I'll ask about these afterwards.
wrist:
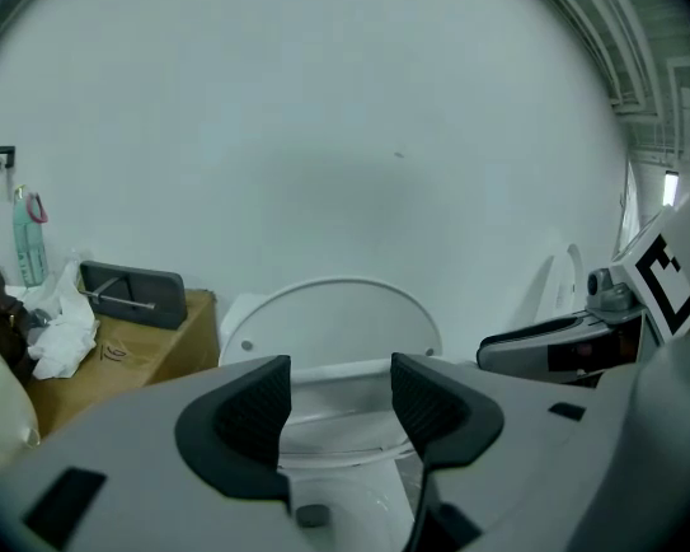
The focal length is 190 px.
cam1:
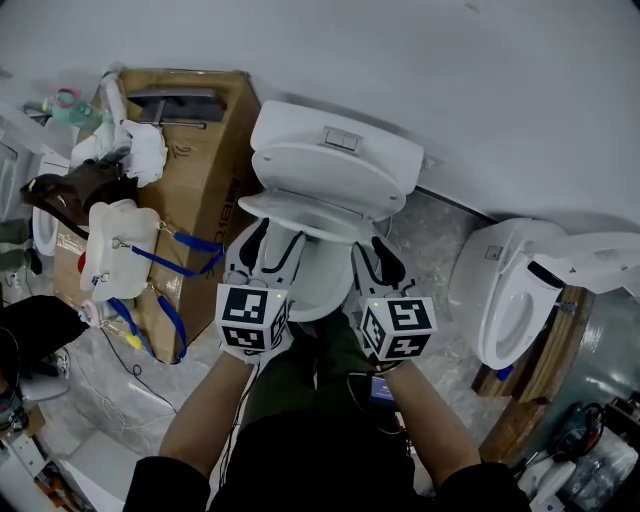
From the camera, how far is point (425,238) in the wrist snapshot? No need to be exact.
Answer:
19 inches
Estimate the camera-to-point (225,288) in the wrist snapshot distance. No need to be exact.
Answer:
17 inches
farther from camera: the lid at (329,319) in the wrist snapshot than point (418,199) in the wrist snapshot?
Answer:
No
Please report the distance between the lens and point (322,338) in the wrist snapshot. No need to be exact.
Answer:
10 inches
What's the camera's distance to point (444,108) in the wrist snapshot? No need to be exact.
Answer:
14 inches
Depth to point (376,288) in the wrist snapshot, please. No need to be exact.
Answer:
10 inches
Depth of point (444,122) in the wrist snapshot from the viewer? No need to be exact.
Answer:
15 inches
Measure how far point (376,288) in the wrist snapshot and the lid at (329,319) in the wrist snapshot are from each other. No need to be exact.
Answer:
3 inches
